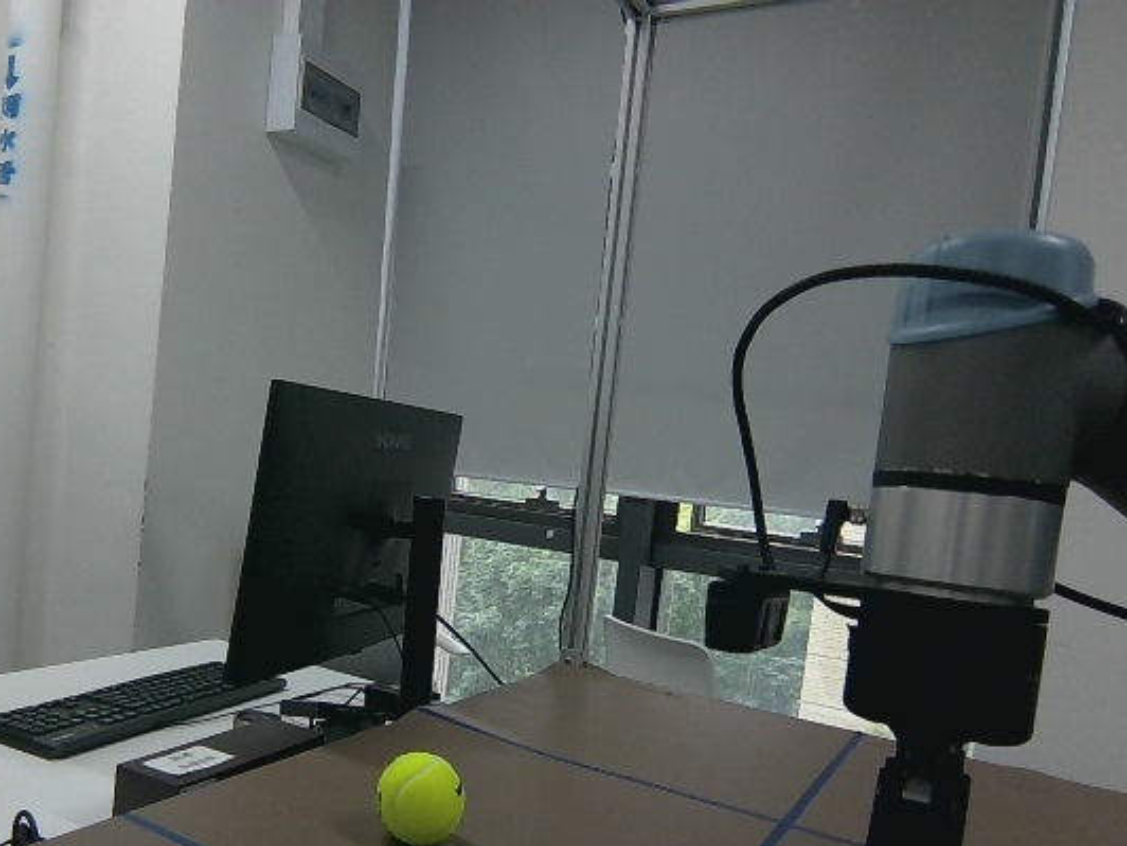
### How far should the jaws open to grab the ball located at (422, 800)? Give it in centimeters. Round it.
6

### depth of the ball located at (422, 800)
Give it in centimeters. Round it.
72

